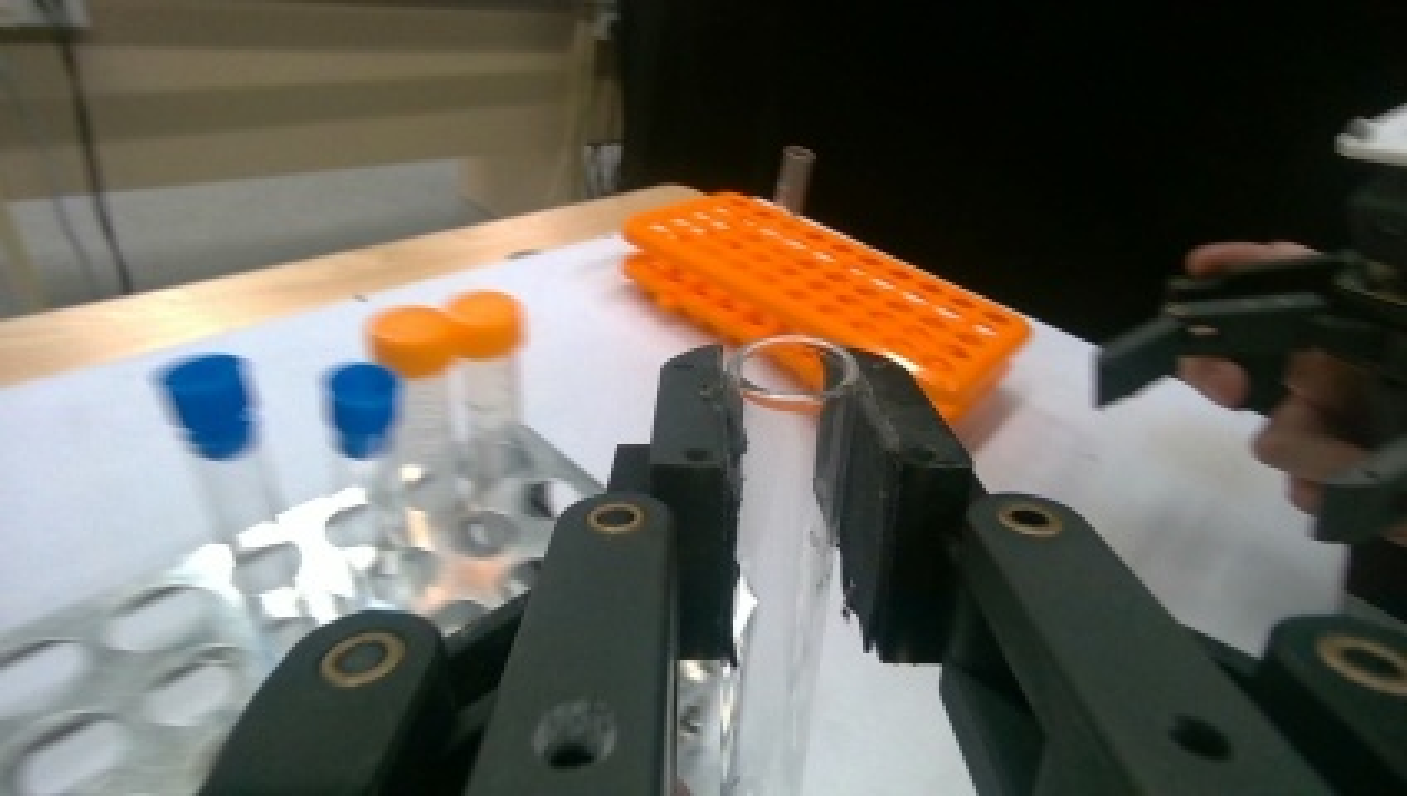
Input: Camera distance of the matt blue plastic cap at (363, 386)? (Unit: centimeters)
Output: 16.5
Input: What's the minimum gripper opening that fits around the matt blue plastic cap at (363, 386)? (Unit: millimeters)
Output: 14
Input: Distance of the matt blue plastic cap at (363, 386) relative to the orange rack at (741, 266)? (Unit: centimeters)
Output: 30.7
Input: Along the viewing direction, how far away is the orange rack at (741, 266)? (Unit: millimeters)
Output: 444
